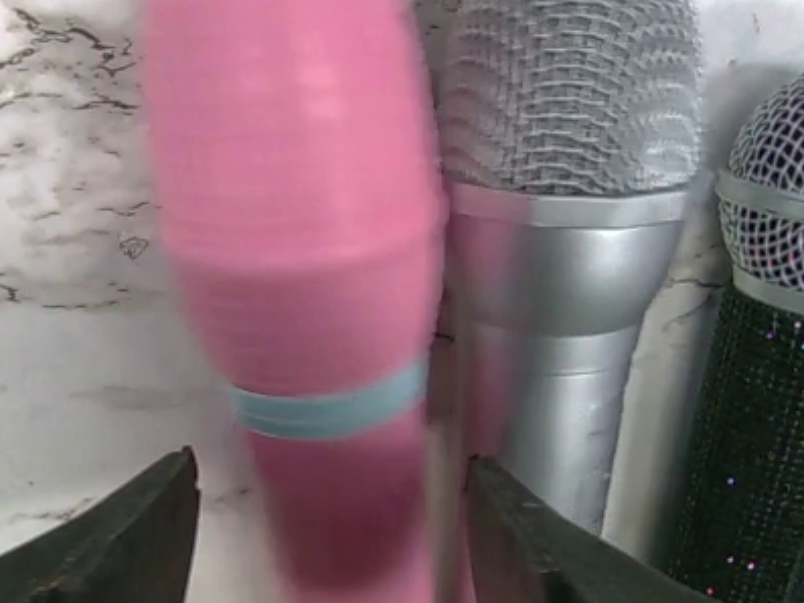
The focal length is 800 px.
**Question:** After rotating the image a quarter turn to the left, would the pink microphone at (290, 136) sit above or below the grey microphone at (570, 112)?
**Answer:** Below

**Question:** If the robot kept only the left half of the image, would the grey microphone at (570, 112) still be visible?
**Answer:** No

